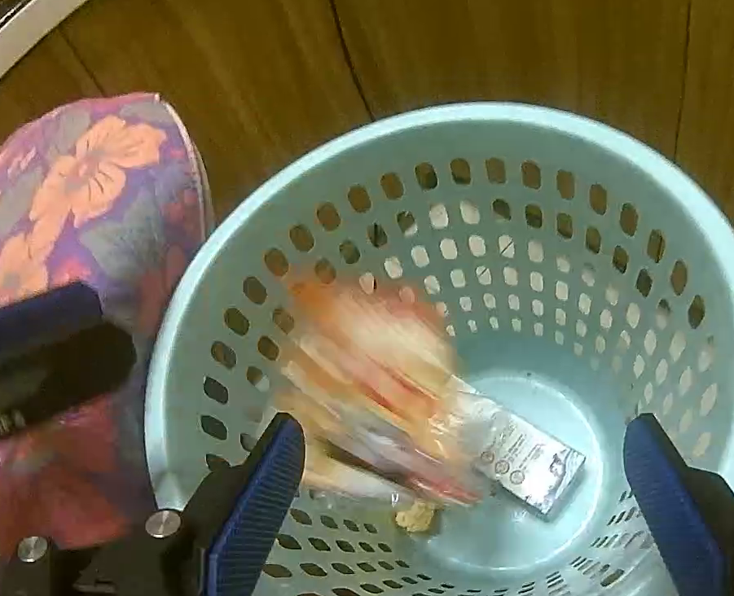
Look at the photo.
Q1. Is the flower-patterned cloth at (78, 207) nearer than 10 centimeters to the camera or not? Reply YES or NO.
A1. NO.

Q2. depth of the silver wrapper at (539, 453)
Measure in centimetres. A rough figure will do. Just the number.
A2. 37

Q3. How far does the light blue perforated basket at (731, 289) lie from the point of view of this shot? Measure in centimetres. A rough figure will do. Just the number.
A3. 15

